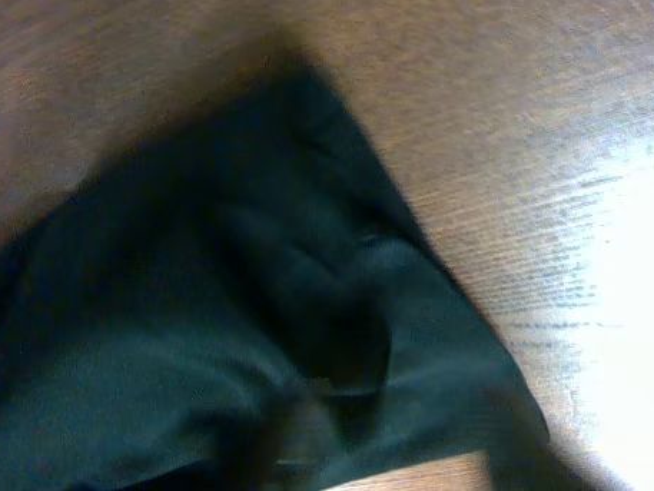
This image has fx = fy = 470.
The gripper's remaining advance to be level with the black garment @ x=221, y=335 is 8.5 centimetres.
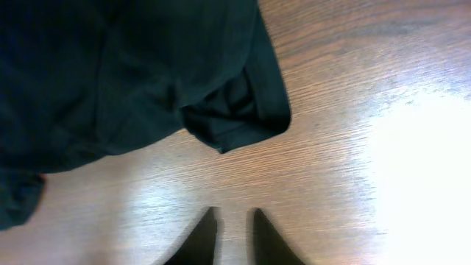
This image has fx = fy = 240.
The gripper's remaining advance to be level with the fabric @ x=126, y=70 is 14.1 centimetres.
